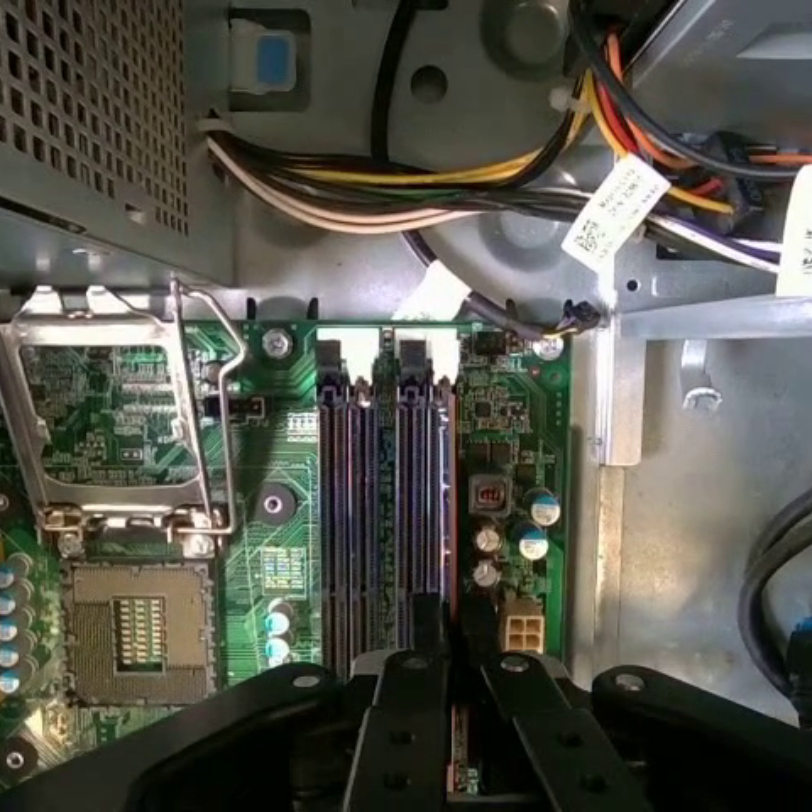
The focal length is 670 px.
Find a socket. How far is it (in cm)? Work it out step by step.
Pixel: (136, 633)
Edges: (65, 634), (208, 634)
Apparent span = 208 - 65 = 143 px
Actual span ≈ 4.0 cm
Distance from the camera = focal length · actual span / apparent span = 670 · 4.0 / 143 = 18.7 cm
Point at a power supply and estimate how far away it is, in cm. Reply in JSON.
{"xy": [27, 104], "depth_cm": 8.1}
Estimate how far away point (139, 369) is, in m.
0.178
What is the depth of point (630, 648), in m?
0.205
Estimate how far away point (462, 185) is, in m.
0.175
